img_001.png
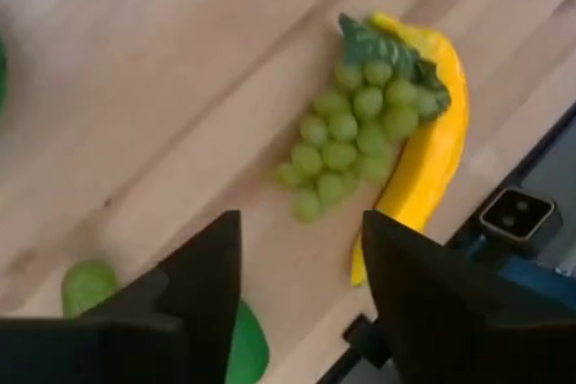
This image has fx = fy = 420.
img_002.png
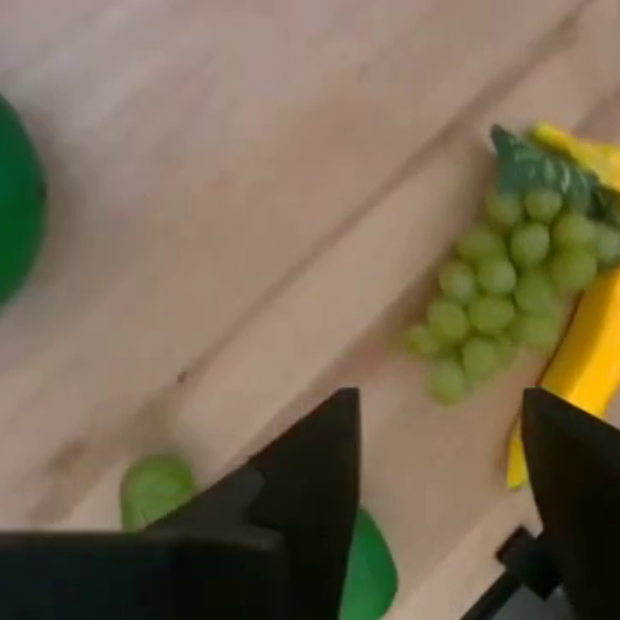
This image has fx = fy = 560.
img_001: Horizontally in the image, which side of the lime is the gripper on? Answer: right
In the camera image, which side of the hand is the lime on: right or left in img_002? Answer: left
